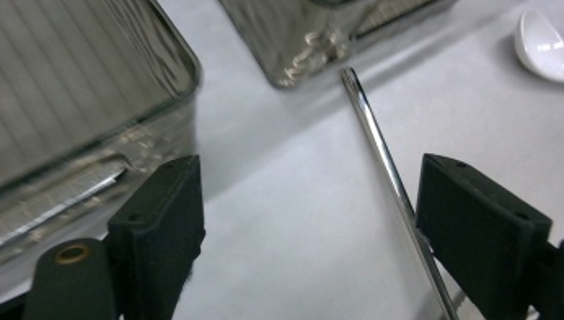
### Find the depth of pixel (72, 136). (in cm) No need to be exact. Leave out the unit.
17

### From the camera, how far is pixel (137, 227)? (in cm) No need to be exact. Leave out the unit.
7

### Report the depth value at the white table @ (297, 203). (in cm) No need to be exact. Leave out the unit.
19

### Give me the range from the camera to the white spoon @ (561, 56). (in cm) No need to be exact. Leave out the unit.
24

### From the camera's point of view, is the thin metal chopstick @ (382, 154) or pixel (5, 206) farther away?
thin metal chopstick @ (382, 154)

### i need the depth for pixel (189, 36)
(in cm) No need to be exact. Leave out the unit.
20

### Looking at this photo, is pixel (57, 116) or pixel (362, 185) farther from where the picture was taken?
pixel (362, 185)

